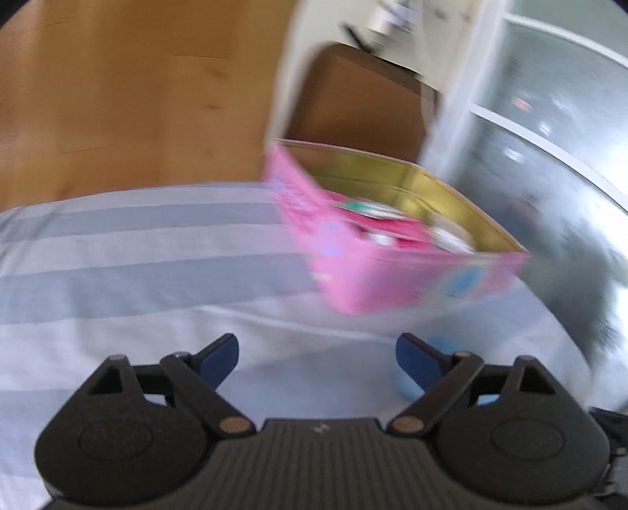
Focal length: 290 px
Depth-wise, which is further back, the point at (505, 115) or the point at (154, 146)? Answer in JSON.
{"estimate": "point at (505, 115)"}

What's the depth to the point at (443, 456)? Use centimetres. Answer in JSON.
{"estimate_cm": 5.0}

What depth does the camera see the point at (324, 101) at? Use centimetres. Answer in JSON.
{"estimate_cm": 43.3}

In this picture, how far from the camera is the point at (219, 177)? Use centimetres. Answer in JSON.
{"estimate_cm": 45.1}

What depth would a depth sensor at the camera report for the point at (298, 481)? Use centimetres. Answer in JSON.
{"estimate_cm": 4.4}

What depth would a depth sensor at the camera report for the point at (438, 127)? Use centimetres. Answer in JSON.
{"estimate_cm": 59.4}

